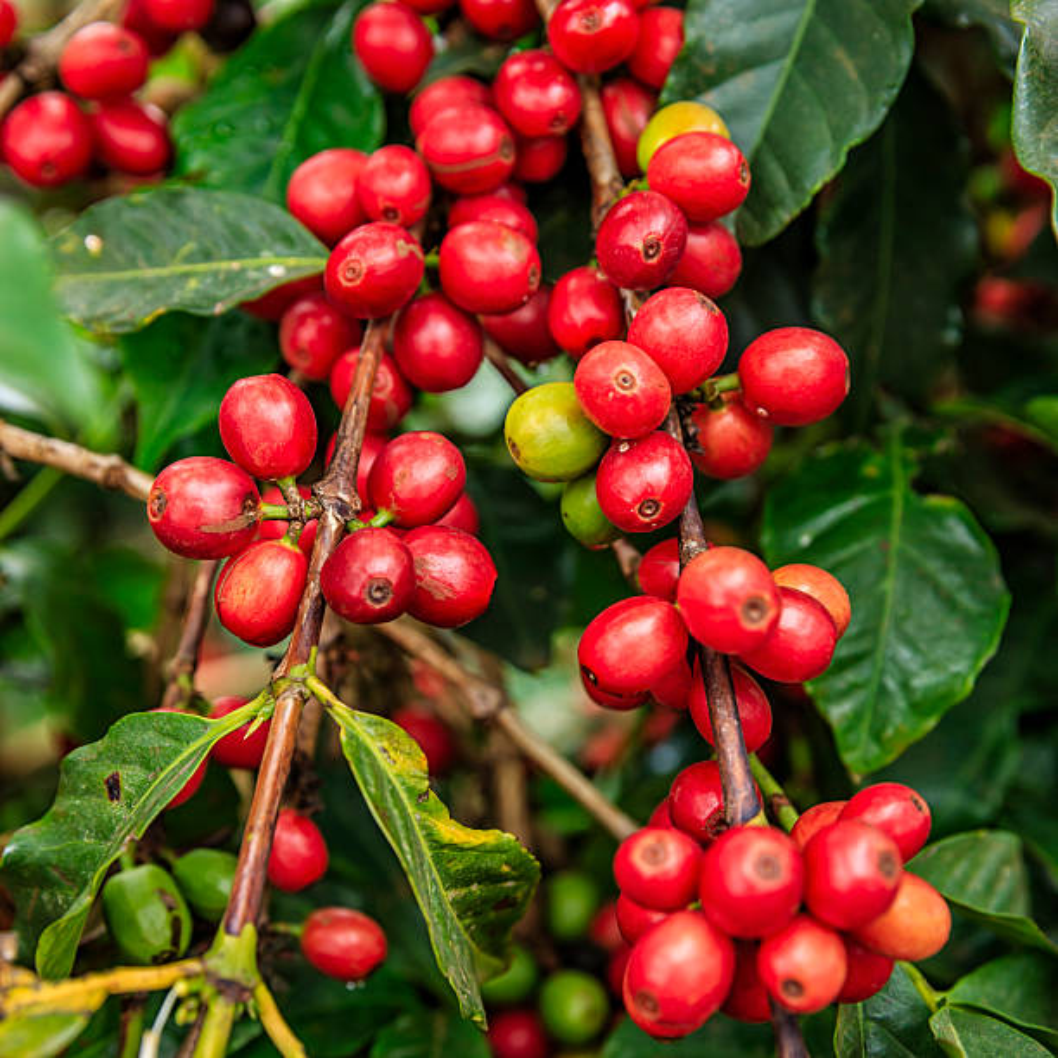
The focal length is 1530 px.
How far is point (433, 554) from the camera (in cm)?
19.0
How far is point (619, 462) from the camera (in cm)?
18.9
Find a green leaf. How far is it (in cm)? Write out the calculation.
Pixel: (896, 248)
Opposite edges: (861, 420), (917, 78)
Span in the image = √((917 - 861)² + (420 - 78)²) = 347 px
Physical span ≈ 6.5 cm
Depth = focal length × physical span / span in the image = 1530 × 6.5 / 347 = 28.7 cm
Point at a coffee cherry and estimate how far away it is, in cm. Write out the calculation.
Pixel: (678, 975)
Opposite edges: (647, 1031), (707, 920)
Span in the image = √((707 - 647)² + (1031 - 920)²) = 126 px
Physical span ≈ 1.3 cm
Depth = focal length × physical span / span in the image = 1530 × 1.3 / 126 = 15.8 cm
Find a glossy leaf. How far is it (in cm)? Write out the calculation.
Pixel: (891, 595)
Opposite edges: (853, 446), (922, 733)
Span in the image = √((922 - 853)² + (733 - 446)²) = 295 px
Physical span ≈ 4.9 cm
Depth = focal length × physical span / span in the image = 1530 × 4.9 / 295 = 25.4 cm
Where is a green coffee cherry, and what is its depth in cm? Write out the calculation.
Pixel: (552, 434)
Opposite edges: (521, 396), (585, 472)
Span in the image = √((585 - 521)² + (472 - 396)²) = 99 px
Physical span ≈ 1.3 cm
Depth = focal length × physical span / span in the image = 1530 × 1.3 / 99 = 20.1 cm
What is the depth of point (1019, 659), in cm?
30.5
